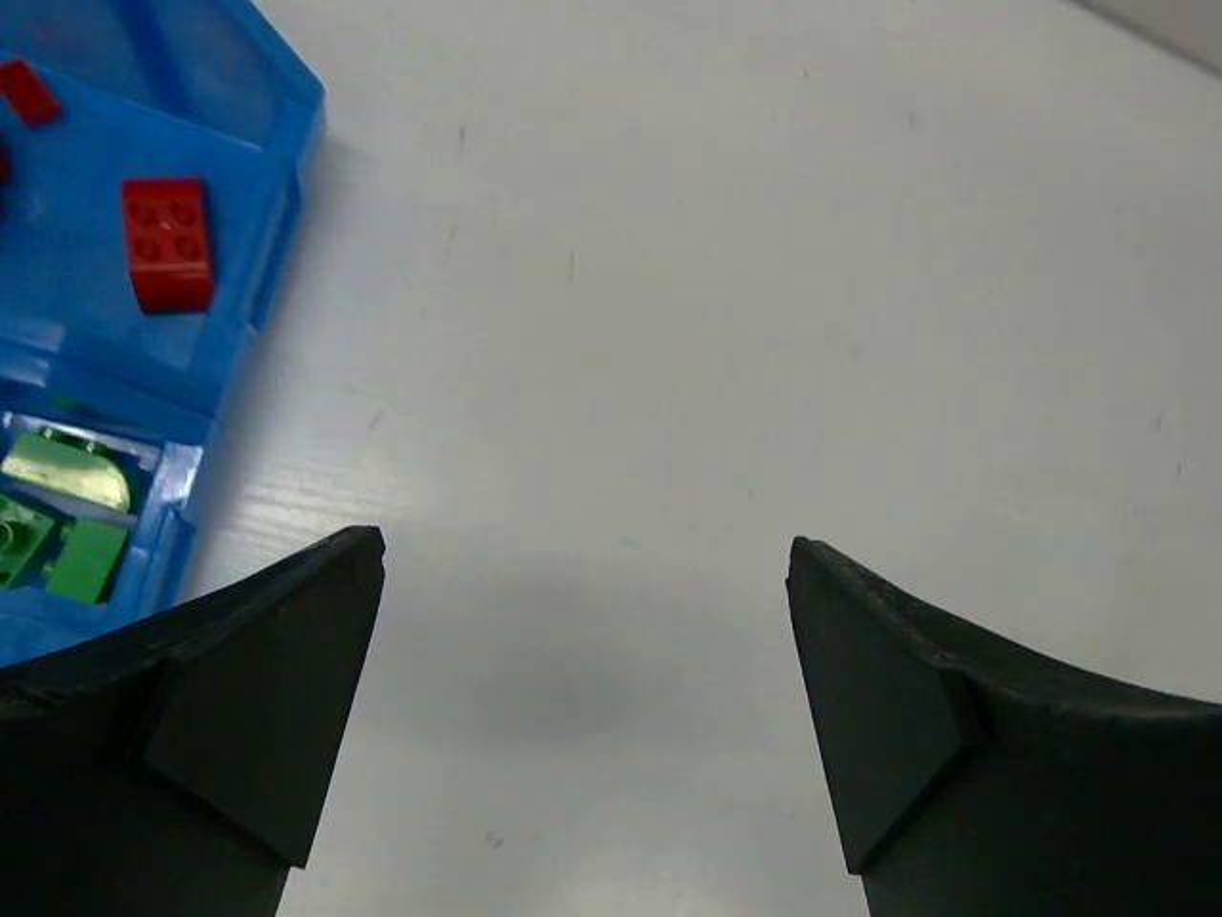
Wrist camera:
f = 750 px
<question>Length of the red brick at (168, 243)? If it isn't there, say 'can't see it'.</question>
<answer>60 mm</answer>
